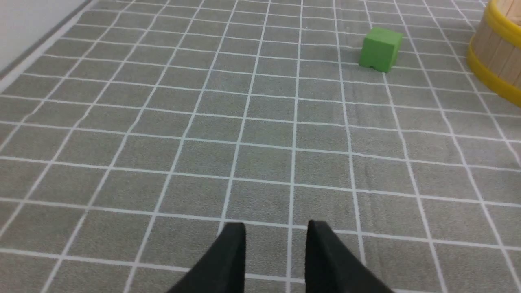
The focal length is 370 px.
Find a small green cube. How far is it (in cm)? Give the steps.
Pixel: (382, 41)
Endpoints: (375, 68), (385, 29)
Size in pixels = √((385 - 375)² + (68 - 29)²) = 40 px
Actual size ≈ 4.5 cm
Depth = focal length · actual size / size in pixels = 370 · 4.5 / 40 = 41.6 cm
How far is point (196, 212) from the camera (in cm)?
26.5
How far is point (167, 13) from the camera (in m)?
0.52
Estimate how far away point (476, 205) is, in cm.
28.0
